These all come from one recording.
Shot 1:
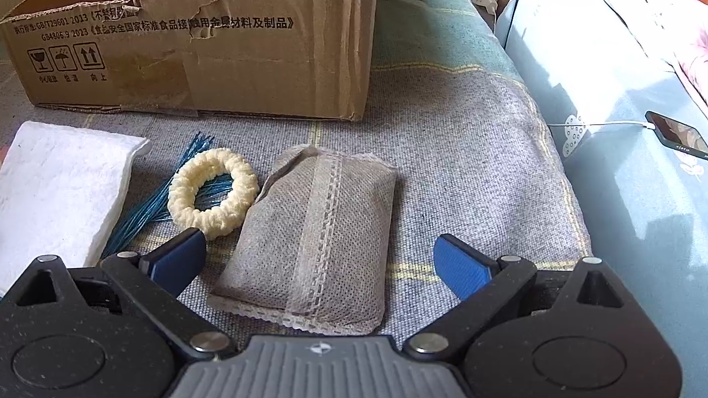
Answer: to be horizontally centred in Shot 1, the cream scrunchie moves right.
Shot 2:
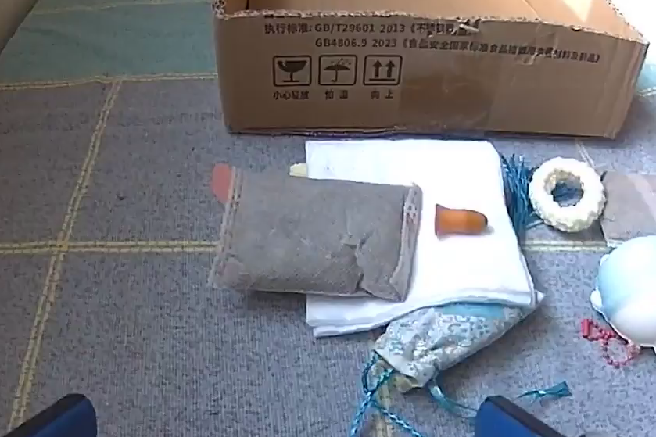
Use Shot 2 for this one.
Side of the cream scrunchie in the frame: right.
